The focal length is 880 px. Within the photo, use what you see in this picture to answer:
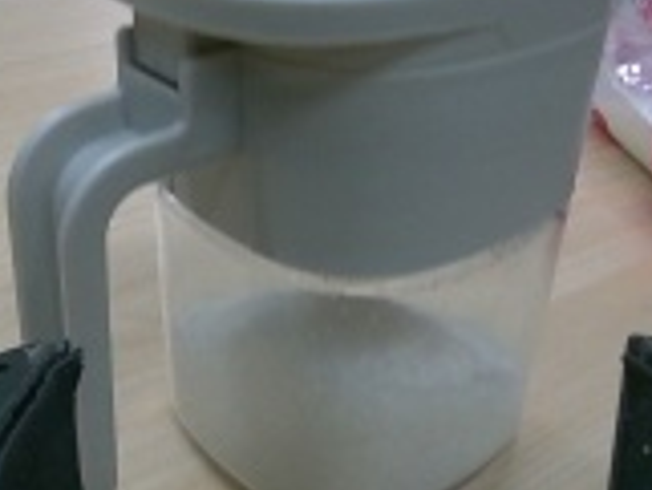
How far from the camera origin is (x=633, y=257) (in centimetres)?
28.7

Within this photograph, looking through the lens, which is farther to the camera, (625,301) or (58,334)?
(625,301)

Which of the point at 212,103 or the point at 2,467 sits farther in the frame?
the point at 212,103

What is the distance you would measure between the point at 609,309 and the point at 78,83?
11.13 inches

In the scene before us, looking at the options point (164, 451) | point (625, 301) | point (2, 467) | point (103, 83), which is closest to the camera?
point (2, 467)

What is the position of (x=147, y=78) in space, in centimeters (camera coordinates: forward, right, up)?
(13.5, -2.7, 2.5)

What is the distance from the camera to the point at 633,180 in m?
0.335

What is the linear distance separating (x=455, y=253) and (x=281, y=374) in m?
0.042

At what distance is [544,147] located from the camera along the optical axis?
0.150m

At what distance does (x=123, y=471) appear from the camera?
7.90 inches

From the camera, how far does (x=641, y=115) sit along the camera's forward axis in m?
0.319

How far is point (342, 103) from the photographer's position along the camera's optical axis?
0.132 m

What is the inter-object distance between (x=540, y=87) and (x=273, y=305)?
0.190 feet

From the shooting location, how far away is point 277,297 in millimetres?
156

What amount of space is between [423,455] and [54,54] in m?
0.360

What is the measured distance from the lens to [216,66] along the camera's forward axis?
0.437ft

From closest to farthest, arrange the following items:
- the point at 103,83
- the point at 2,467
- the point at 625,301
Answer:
1. the point at 2,467
2. the point at 625,301
3. the point at 103,83

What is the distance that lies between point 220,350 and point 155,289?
102 millimetres

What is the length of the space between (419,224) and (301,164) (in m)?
0.021

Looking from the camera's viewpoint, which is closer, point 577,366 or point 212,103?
point 212,103

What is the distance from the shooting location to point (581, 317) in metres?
0.257

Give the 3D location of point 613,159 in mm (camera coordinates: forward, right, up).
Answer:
(352, 111, 32)

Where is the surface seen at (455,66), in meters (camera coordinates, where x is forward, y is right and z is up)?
(0.134, 0.019, 0.026)
